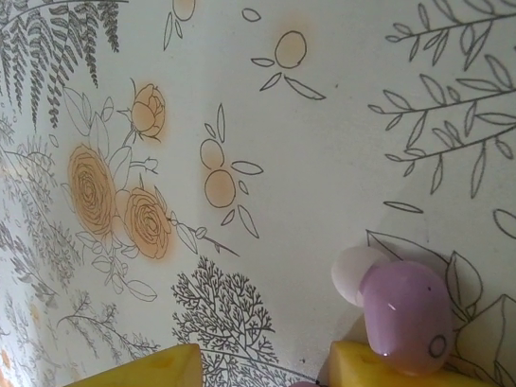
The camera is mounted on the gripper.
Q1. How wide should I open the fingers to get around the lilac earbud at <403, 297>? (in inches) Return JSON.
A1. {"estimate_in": 0.7}

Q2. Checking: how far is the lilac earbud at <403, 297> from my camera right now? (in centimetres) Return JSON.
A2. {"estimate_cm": 6.9}

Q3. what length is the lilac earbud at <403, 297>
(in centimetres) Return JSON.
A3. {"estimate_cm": 2.7}

